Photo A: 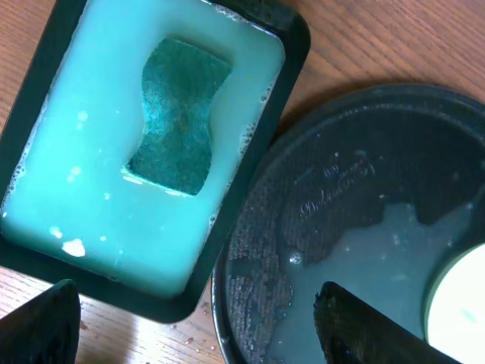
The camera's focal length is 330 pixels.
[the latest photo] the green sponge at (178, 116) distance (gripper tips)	19 cm
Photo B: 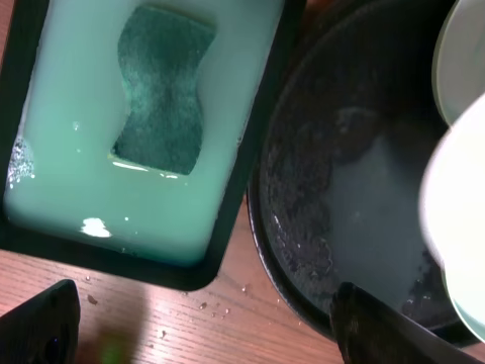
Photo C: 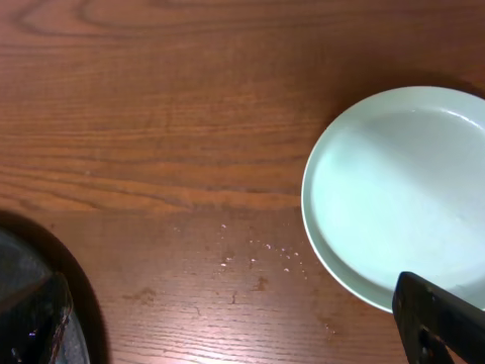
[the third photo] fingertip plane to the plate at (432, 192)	18 cm
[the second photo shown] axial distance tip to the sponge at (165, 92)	18 cm
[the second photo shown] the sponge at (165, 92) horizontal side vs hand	Left
